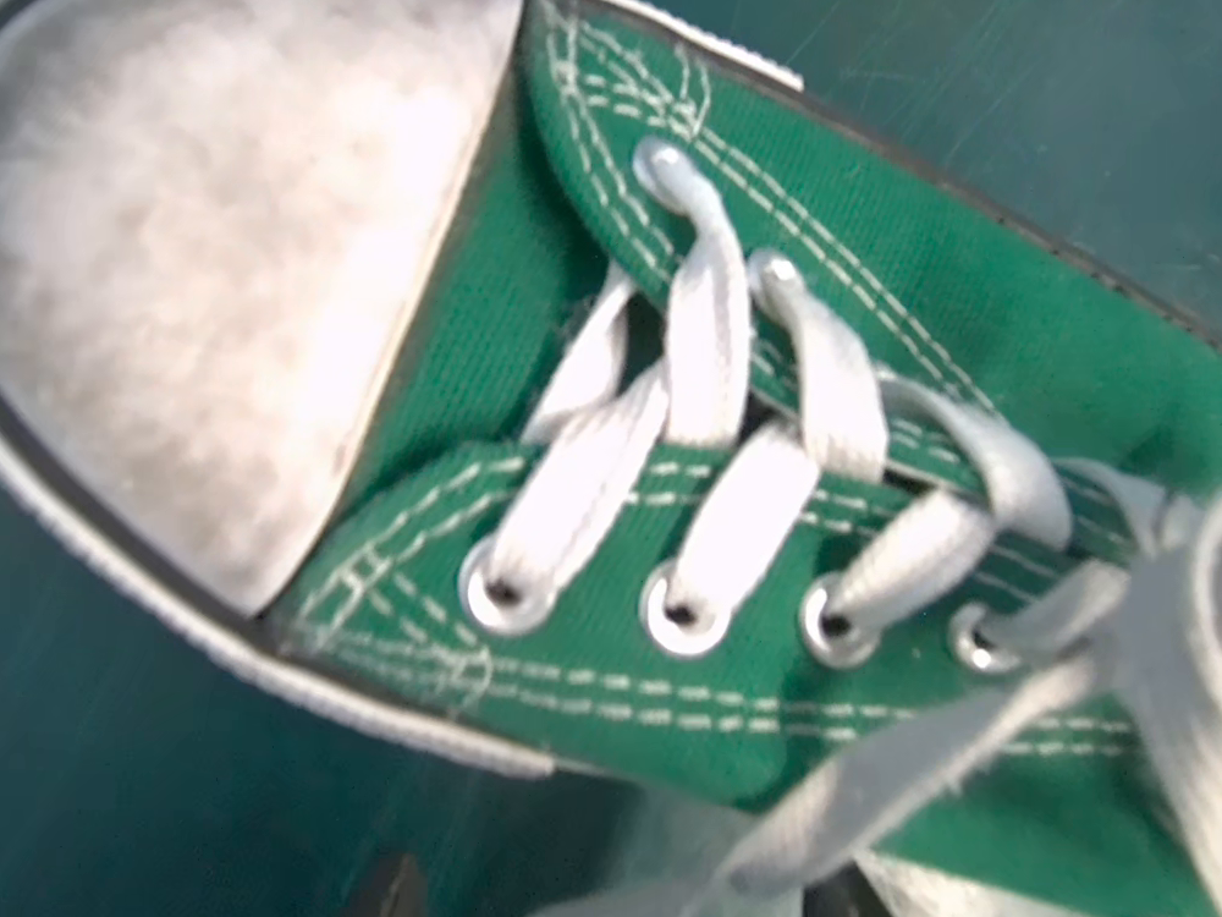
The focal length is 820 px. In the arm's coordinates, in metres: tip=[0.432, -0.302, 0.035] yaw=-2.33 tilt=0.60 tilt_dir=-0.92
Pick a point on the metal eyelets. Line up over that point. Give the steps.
Metal eyelets: at (680, 619)
Where the gripper would land: (581, 791)
Error right in the picture ≈ 0.006 m
Error up in the picture ≈ 0.027 m
Picture right, in the arm's axes = (cos(yaw), sin(yaw)) = (cos(-2.33), sin(-2.33)) = (-0.688, -0.725)
Picture up, in the arm's axes = (-sin(yaw), cos(yaw)) = (0.725, -0.688)
Move = error right × picture right + error up × picture up = 0.006 × (-0.688, -0.725) + 0.027 × (0.725, -0.688) = (0.015, -0.023) m
Goal = tip + move = (0.432, -0.302) + (0.015, -0.023) = (0.447, -0.325) m
Length of the move = √(0.015² + (-0.023)²) = 0.027 m
Lined up to begin with (within 0.02 m)? 0.027 ≥ 0.02, so no
